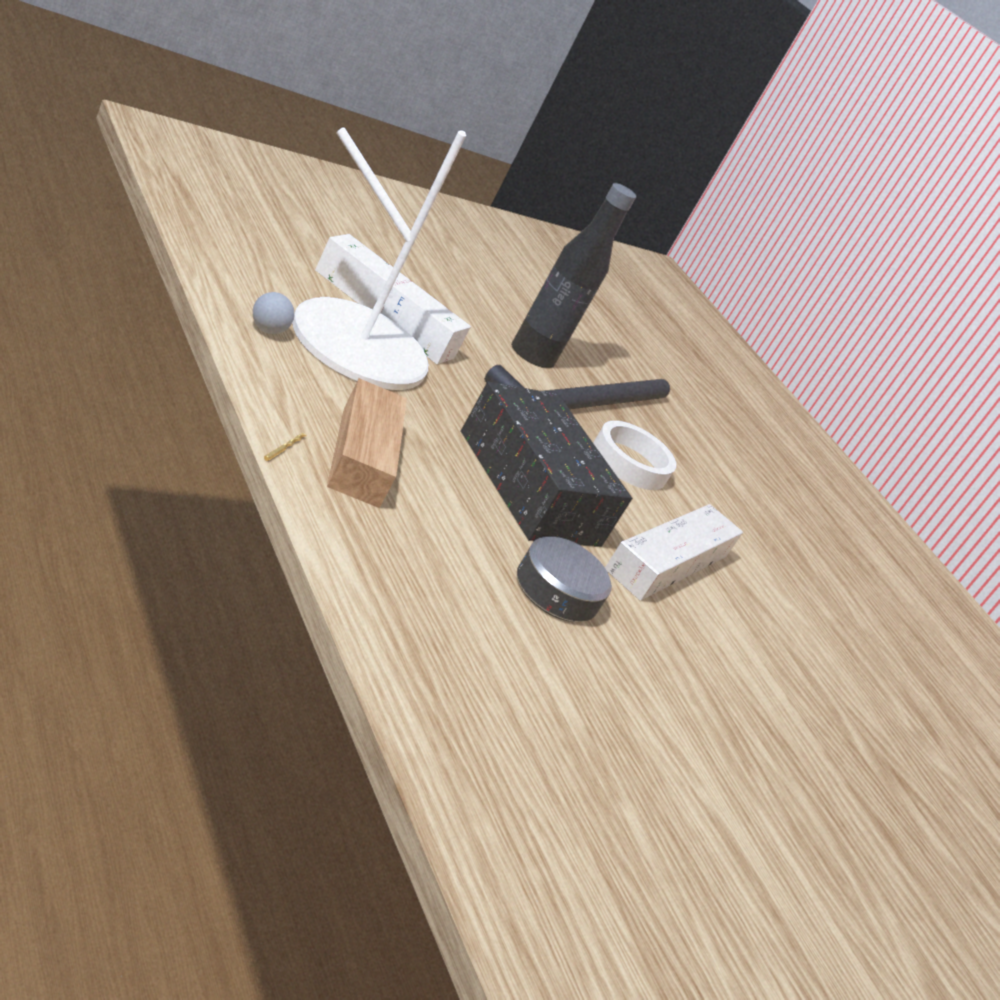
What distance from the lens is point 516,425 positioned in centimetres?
133.8

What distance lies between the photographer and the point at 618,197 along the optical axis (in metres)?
1.537

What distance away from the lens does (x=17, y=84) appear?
3807 millimetres

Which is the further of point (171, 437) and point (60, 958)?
point (171, 437)

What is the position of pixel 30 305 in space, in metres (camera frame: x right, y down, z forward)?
(-1.023, -0.424, 2.952)

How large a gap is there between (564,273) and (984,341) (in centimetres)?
55.9

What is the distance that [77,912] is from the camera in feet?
6.018

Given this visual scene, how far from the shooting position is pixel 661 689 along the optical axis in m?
1.212

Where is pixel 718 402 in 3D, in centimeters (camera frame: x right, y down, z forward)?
(29.2, -13.0, 181.2)

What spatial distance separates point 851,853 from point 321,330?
734 mm

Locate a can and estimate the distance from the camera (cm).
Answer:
(564, 579), 121.4 cm

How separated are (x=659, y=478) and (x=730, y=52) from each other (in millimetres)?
1847

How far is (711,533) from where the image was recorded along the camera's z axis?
4.642 feet

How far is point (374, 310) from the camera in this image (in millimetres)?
1434

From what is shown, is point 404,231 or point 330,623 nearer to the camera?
point 330,623

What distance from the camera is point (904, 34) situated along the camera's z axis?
187.0 centimetres

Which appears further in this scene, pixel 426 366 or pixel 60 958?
pixel 60 958

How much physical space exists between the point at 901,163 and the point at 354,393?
0.947m
